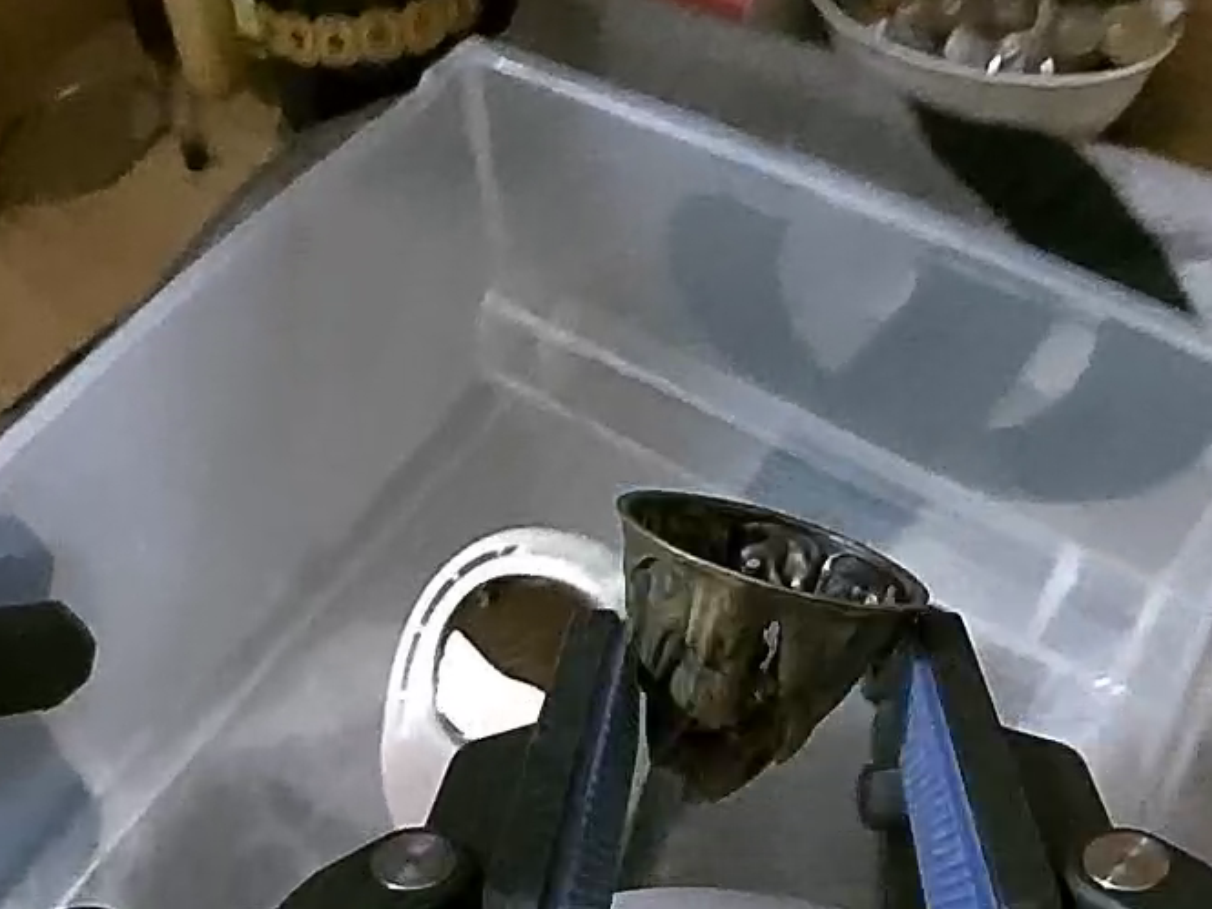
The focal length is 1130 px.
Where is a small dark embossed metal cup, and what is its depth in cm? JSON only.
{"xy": [760, 620], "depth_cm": 11.1}
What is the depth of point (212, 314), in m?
0.17
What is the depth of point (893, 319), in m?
0.19
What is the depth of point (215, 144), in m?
0.33
